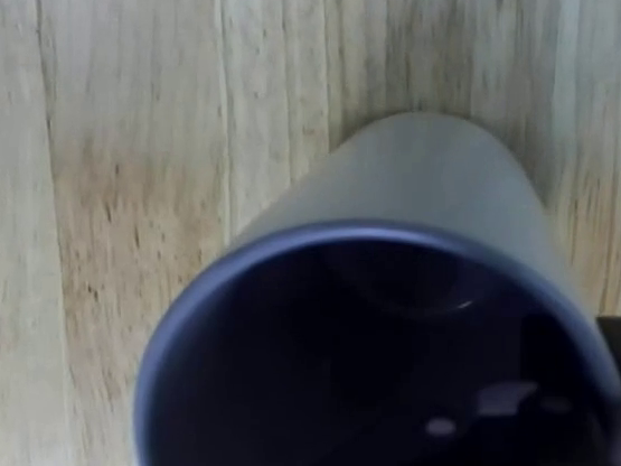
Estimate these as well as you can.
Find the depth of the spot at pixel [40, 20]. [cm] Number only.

26.1

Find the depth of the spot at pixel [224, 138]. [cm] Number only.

26.3

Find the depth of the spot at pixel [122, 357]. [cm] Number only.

28.3

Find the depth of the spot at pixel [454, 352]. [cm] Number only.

24.7

